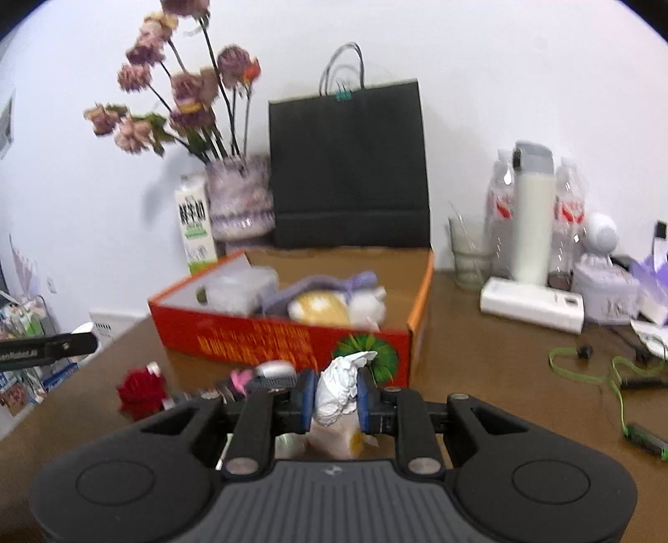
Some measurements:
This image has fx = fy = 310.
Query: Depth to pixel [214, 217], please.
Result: 52.3 cm.
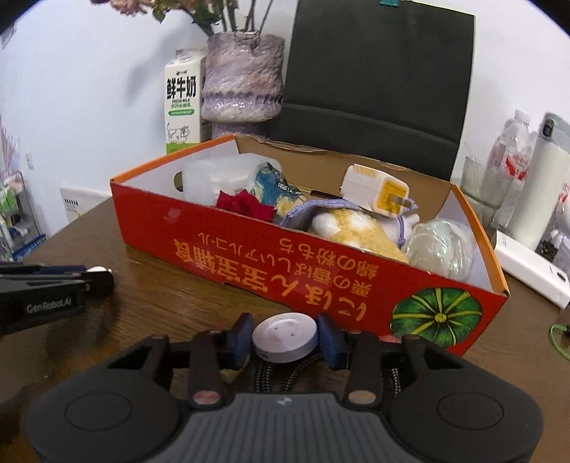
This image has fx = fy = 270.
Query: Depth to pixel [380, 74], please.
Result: 27.4 cm.
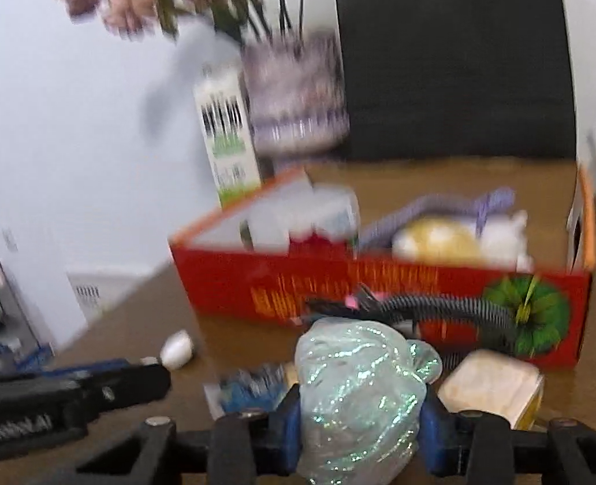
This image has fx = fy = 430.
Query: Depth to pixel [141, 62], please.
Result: 74.0 cm.
